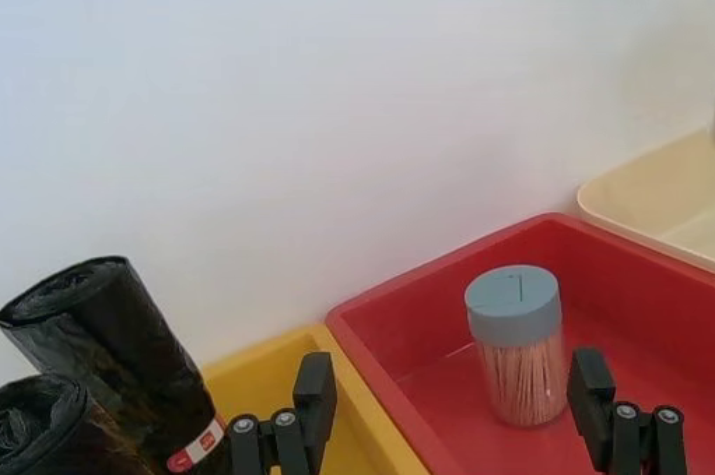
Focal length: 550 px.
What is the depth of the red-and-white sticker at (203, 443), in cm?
26.7
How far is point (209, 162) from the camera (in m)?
0.287
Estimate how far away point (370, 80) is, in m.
0.318
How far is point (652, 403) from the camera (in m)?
0.326
